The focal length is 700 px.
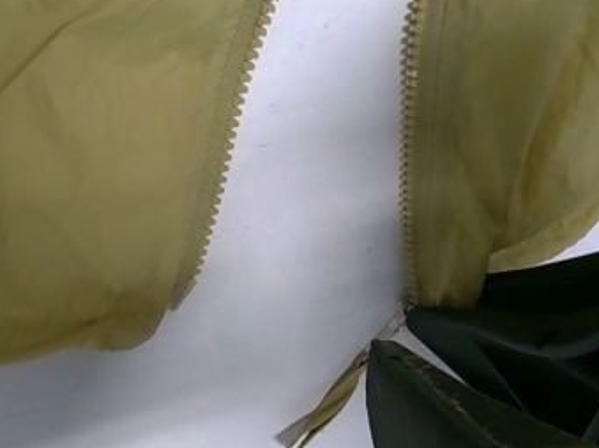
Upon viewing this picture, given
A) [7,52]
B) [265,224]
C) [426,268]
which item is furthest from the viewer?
[426,268]

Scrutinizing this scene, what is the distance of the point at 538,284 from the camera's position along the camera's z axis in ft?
0.788

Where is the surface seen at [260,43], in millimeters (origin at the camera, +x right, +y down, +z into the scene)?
(-11, -51, 201)

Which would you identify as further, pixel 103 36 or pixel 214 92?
pixel 214 92

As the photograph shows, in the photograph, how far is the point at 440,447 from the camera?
10.4cm

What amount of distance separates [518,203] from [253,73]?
0.115 meters

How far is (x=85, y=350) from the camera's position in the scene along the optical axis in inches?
8.30

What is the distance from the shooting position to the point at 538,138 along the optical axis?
26.2 centimetres

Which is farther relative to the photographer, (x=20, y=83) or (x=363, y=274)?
(x=363, y=274)

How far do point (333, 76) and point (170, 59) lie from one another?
5.8 cm

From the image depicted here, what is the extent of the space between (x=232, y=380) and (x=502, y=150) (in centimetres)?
12.4

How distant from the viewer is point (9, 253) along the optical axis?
0.180 metres

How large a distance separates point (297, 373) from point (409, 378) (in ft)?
0.493

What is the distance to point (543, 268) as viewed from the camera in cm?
24.5

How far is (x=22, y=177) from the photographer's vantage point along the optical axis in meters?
0.174

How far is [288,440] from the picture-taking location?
28.0 centimetres

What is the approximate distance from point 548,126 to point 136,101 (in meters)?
0.152

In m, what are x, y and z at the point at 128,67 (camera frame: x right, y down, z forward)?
(-0.045, -0.041, 0.180)

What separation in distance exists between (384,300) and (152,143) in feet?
0.405

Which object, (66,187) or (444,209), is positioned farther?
(444,209)

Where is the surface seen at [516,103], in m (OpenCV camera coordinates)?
(0.072, -0.040, 0.248)

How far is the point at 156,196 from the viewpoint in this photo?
0.652 feet

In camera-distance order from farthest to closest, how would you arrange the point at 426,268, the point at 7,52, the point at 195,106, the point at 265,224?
the point at 426,268 > the point at 265,224 > the point at 195,106 > the point at 7,52
